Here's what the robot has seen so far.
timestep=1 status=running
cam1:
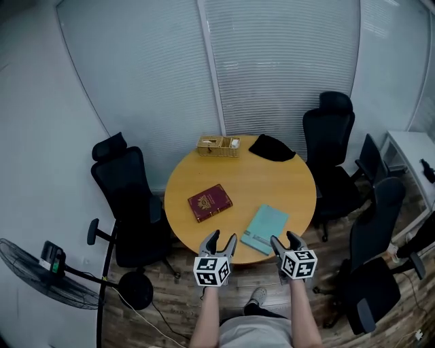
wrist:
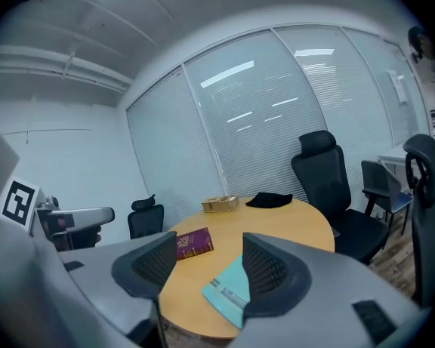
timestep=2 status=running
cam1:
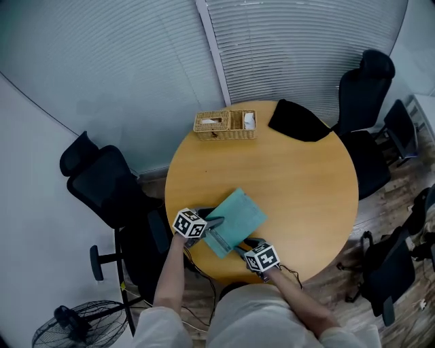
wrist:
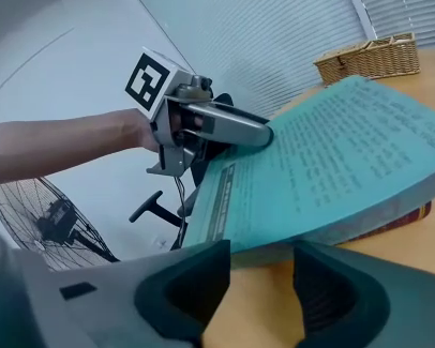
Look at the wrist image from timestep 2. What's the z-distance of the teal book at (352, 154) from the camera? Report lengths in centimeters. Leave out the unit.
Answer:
7.9
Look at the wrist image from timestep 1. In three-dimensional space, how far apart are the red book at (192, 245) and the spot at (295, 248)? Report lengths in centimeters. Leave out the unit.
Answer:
52.4
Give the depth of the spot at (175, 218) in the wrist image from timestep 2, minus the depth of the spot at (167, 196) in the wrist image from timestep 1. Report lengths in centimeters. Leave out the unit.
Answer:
-32.7
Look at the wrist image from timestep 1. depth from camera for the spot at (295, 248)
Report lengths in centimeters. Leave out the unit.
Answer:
6.5
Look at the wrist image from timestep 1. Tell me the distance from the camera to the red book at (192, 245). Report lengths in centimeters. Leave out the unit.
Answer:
47.5
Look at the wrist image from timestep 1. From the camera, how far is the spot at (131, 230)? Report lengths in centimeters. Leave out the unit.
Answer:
98.2
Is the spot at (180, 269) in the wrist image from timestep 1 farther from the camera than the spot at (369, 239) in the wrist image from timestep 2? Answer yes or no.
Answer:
yes
